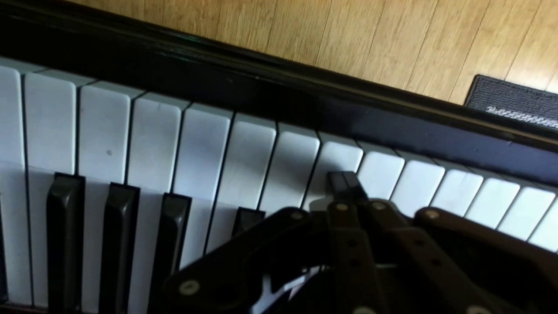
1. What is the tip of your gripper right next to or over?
The white piano keys
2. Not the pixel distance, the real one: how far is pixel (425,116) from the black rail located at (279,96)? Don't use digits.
eight centimetres
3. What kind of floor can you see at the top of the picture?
It is a light brown wooden floor made of narrow boards.
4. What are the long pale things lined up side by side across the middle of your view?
White piano keys
